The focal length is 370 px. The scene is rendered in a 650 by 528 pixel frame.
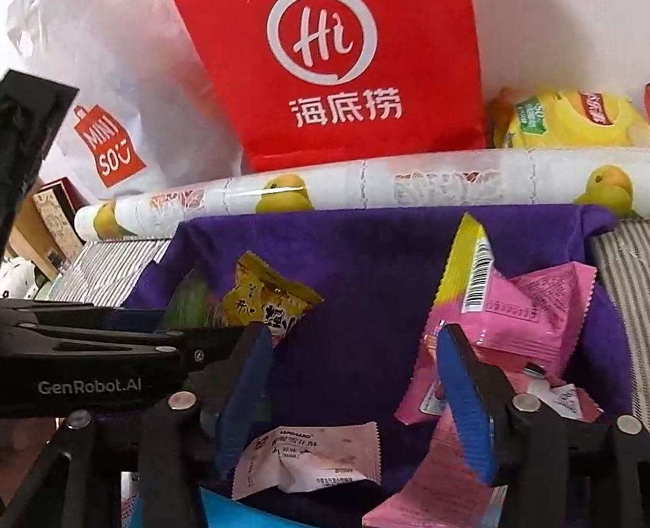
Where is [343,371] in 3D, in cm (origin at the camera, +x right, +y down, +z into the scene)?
(1.1, 6.7, 22.2)

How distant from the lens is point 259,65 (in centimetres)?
26.4

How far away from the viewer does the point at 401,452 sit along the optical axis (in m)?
0.177

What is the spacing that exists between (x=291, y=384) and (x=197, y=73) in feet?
0.996

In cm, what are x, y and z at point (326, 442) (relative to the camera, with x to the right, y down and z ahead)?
(-0.1, 8.7, 16.5)

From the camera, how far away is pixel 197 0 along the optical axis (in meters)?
0.223

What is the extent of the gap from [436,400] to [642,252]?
209mm

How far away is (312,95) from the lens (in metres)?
0.277

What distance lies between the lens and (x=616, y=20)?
0.218 metres

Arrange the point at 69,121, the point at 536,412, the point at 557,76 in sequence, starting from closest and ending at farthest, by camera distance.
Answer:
the point at 536,412, the point at 557,76, the point at 69,121

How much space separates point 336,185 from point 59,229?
77.6 cm

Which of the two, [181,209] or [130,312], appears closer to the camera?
[130,312]

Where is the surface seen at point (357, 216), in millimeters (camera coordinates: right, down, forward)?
(24, -35, 270)

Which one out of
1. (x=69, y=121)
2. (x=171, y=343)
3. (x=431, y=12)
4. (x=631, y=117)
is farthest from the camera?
(x=69, y=121)

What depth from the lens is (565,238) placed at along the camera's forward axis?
0.198 metres

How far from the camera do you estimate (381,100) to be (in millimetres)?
262

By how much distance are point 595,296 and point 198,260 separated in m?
0.303

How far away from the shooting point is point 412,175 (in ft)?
0.819

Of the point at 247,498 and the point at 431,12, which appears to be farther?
the point at 431,12

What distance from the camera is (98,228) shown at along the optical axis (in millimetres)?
391

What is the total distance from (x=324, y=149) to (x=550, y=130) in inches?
8.02

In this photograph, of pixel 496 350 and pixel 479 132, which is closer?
pixel 496 350

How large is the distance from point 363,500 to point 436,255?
0.558 feet
